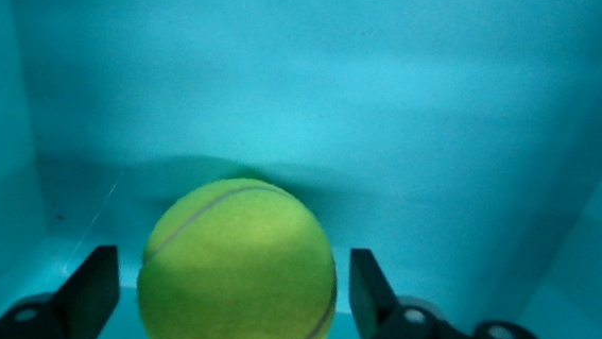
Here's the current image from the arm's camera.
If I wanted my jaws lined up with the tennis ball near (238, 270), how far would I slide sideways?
right 0.2 cm
